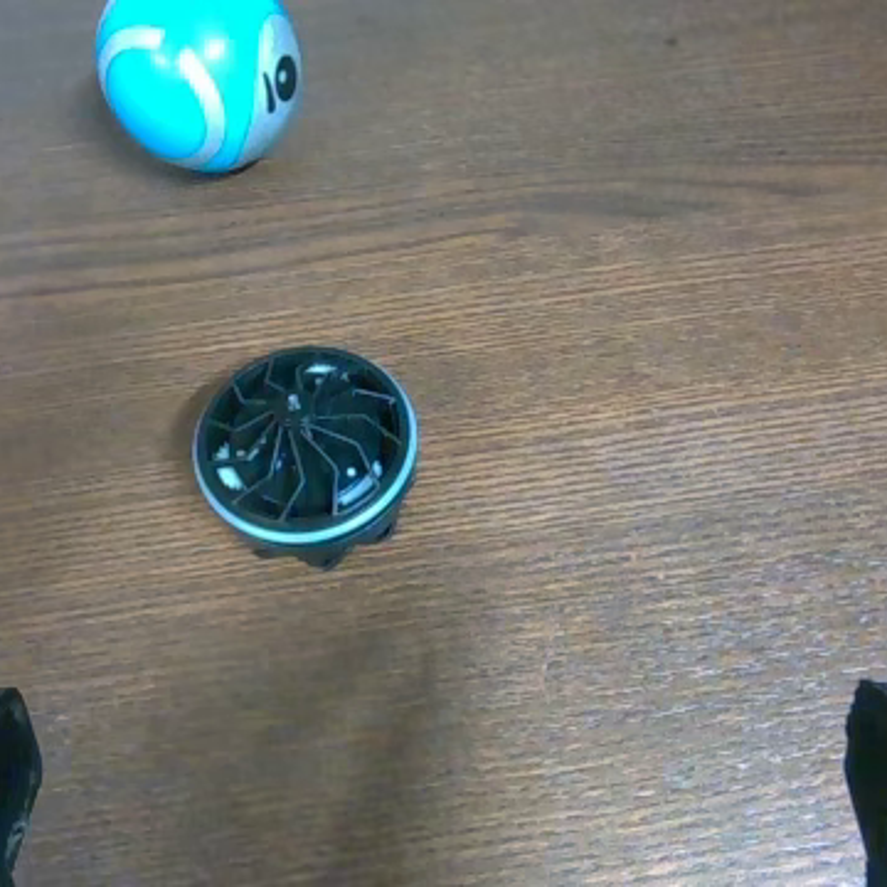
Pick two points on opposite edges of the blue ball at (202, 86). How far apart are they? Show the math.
True size ≈ 5.8 cm
Edge pixels: (102, 86), (301, 86)
Size in pixels = 301 - 102 = 199 px
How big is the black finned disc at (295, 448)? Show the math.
True size ≈ 5.2 cm
Edge pixels: (196, 445), (415, 452)
Size in pixels = √((415 - 196)² + (452 - 445)²) = 219 px
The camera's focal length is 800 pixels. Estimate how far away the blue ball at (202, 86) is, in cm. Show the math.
Depth = focal length · true size / size in pixels = 800 · 5.8 / 199 = 23.3 cm
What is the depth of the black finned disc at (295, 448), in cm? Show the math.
Depth = focal length · true size / size in pixels = 800 · 5.2 / 219 = 19.0 cm
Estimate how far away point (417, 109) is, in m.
0.279
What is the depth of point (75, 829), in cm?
16.7
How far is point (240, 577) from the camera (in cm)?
19.4
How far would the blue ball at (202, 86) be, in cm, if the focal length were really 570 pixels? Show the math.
Depth = focal length · true size / size in pixels = 570 · 5.8 / 199 = 16.6 cm
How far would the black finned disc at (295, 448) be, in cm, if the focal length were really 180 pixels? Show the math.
Depth = focal length · true size / size in pixels = 180 · 5.2 / 219 = 4.3 cm
